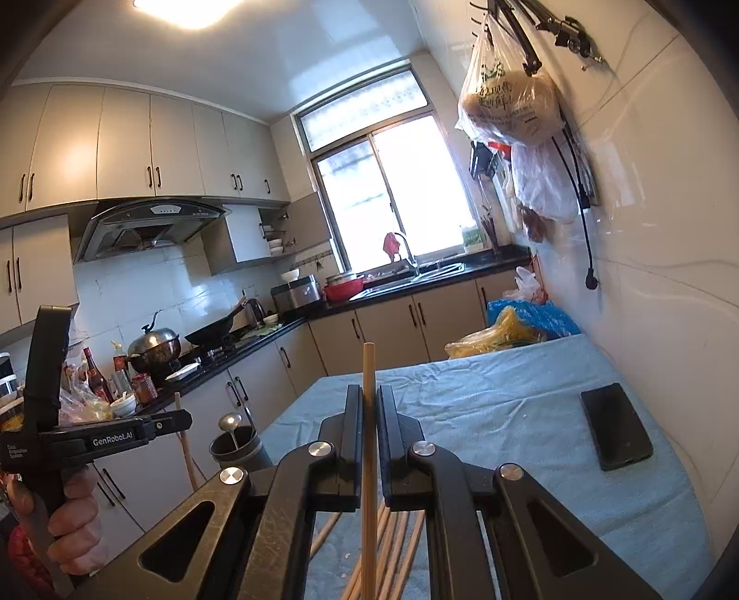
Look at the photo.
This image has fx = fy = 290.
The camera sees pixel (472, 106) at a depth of 0.476 m.
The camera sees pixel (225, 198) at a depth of 1.569 m.
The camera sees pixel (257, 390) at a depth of 1.353 m.
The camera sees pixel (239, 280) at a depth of 2.085 m.
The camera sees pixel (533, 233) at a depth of 0.935 m.
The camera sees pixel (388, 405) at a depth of 0.103 m.
